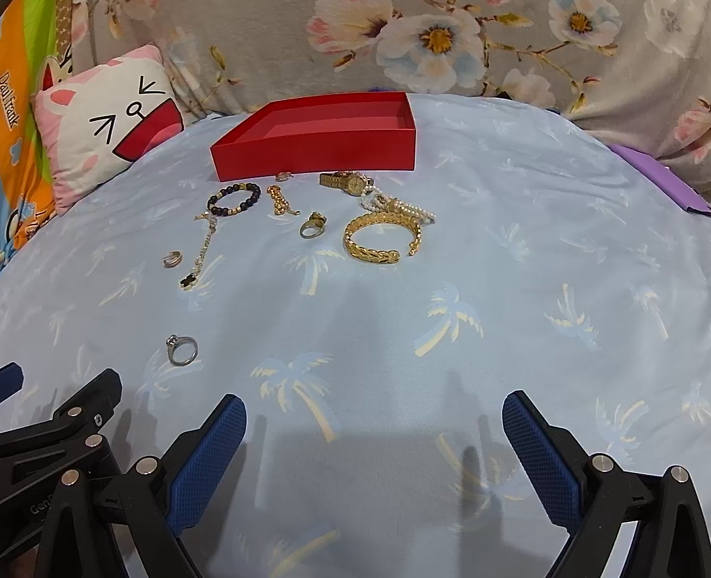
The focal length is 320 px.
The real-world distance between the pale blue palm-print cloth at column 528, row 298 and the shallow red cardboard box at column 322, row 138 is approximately 262 millimeters.
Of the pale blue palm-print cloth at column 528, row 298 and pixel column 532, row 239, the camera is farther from pixel column 532, row 239.
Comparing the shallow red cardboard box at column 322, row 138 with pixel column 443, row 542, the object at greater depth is the shallow red cardboard box at column 322, row 138.
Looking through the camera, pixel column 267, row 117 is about 487 millimeters away.
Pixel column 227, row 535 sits 98 millimeters from the camera.
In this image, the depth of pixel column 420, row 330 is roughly 174 millimeters.
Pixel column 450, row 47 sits 492 millimeters from the camera.
